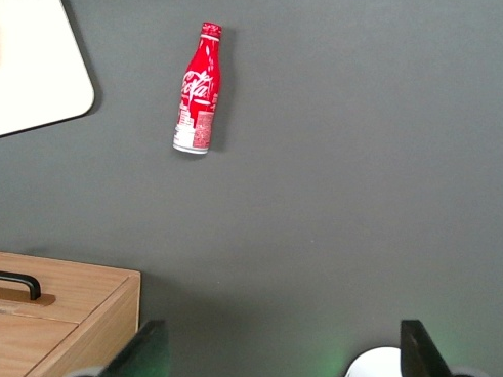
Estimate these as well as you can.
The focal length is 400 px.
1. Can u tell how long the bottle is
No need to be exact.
I'd put the bottle at 19 centimeters.
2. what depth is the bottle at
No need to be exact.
Looks like 56 centimeters.
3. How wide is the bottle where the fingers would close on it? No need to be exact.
About 5 centimeters across.
